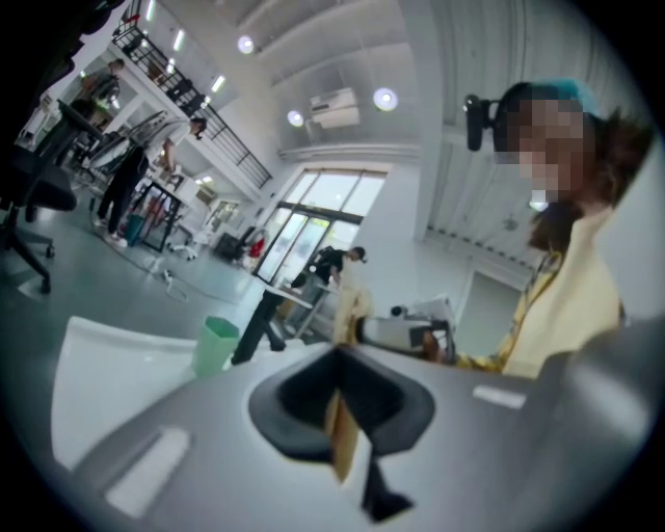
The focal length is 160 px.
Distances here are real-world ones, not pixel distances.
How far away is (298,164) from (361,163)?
2.520 metres

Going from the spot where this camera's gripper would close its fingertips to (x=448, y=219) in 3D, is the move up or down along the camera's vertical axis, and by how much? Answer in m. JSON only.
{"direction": "up", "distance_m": 0.829}

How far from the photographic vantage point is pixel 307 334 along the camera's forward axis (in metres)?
2.158

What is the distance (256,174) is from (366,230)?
4911mm

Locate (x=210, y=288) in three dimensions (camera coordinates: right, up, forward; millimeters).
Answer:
(-1549, -278, 1660)

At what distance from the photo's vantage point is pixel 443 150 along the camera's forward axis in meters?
1.273

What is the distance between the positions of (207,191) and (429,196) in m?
8.639

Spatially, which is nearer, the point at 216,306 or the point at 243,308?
the point at 216,306

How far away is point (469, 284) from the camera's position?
217.5 centimetres

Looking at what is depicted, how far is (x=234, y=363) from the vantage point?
0.259 meters

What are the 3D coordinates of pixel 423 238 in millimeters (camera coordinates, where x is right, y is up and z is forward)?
(1690, 525, 2685)

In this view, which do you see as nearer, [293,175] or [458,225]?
[458,225]

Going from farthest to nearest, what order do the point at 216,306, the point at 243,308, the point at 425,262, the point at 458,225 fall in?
1. the point at 425,262
2. the point at 458,225
3. the point at 243,308
4. the point at 216,306

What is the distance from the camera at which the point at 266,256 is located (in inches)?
179.17

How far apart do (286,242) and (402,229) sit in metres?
3.168

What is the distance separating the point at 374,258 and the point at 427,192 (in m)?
1.564

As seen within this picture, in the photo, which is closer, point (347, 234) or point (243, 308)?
point (243, 308)

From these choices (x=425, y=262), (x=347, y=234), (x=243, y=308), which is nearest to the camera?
(x=243, y=308)

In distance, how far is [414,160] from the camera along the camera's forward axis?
352.1 cm

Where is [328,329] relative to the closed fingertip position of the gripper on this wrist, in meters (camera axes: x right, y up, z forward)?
(-0.092, -1.076, 2.538)

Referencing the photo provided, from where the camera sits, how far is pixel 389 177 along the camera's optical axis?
11.838ft

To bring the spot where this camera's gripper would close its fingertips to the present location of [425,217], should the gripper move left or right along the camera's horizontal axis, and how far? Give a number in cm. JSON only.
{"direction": "right", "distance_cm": 140.3}

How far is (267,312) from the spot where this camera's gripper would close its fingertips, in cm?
22.5

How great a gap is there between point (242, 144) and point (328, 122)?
10.158 ft

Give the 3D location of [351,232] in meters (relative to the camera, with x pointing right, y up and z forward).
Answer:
(0.448, 0.845, 3.796)

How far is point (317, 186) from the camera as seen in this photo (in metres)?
4.919

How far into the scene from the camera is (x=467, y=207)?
1742mm
